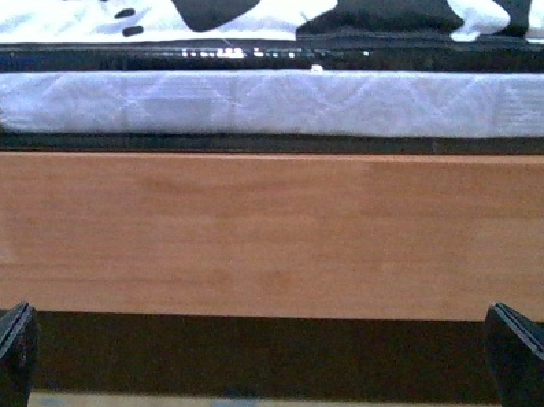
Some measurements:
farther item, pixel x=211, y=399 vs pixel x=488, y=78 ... Pixel x=211, y=399
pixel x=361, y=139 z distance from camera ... 42.3 centimeters
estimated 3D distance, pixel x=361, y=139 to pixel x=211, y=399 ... 45.6 centimeters
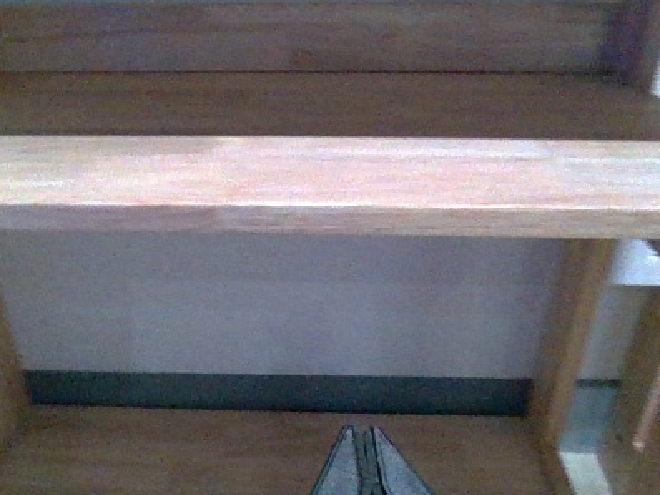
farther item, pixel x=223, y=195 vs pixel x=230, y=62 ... Pixel x=230, y=62
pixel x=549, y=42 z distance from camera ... 57.1 centimeters
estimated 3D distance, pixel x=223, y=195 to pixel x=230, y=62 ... 26.5 centimeters
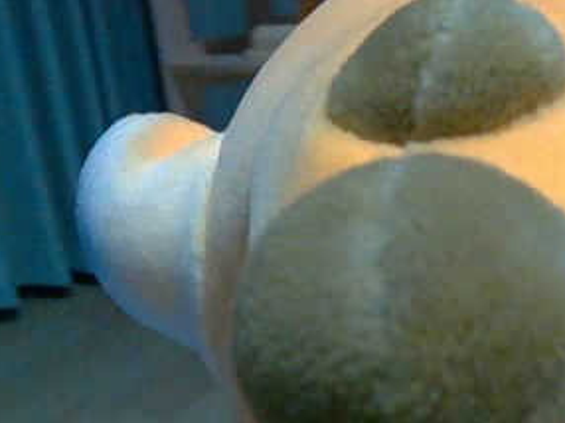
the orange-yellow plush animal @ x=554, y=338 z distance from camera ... 7.3 centimeters
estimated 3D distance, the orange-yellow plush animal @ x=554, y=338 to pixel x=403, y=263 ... 1.6 centimeters
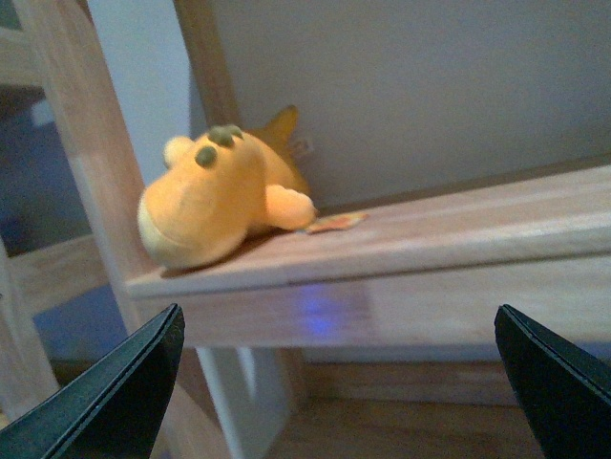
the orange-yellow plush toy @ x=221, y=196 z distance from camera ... 34.9 centimeters
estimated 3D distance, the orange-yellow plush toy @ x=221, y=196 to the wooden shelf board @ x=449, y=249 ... 20.2 centimeters
